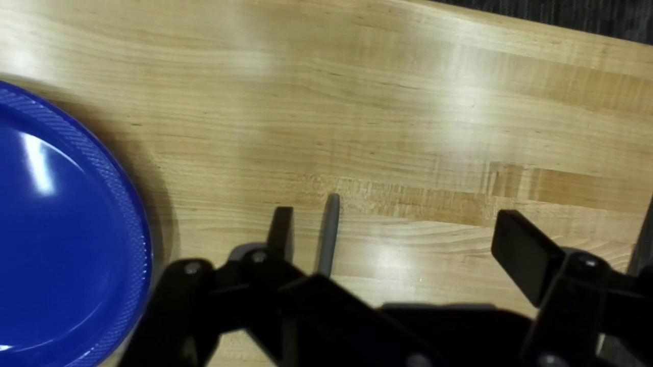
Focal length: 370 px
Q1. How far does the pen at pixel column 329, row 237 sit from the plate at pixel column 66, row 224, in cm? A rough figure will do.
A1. Roughly 19 centimetres.

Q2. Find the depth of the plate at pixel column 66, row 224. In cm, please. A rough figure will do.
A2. Roughly 26 centimetres.

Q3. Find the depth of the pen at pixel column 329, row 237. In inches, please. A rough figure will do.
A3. Roughly 11 inches.

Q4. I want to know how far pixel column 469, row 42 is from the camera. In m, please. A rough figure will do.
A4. Roughly 0.26 metres.

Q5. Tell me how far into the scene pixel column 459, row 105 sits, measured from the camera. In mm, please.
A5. Roughly 274 millimetres.

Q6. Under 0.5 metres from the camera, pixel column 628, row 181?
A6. Yes.

